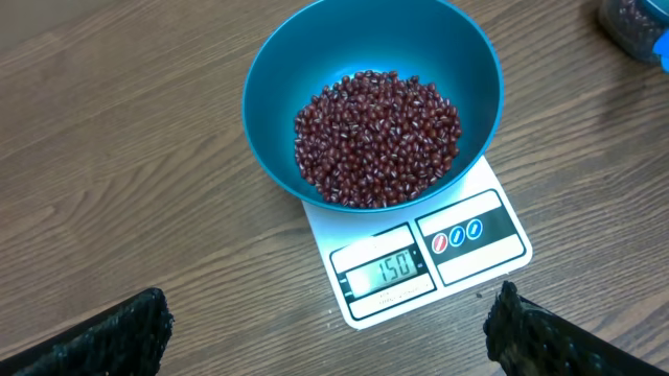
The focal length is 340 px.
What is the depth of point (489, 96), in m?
0.218
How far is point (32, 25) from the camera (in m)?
0.446
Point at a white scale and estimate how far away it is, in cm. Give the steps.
Position in the image: (408, 255)
Opposite edges: (325, 268), (509, 202)
Span in the image = √((509 − 325)² + (268 − 202)²) = 195 px
True span ≈ 15.4 cm
Distance = focal length × true span ÷ span in the image = 340 × 15.4 ÷ 195 = 26.9 cm
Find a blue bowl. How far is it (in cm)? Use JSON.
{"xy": [414, 37], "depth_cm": 26.3}
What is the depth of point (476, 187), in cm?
26.9
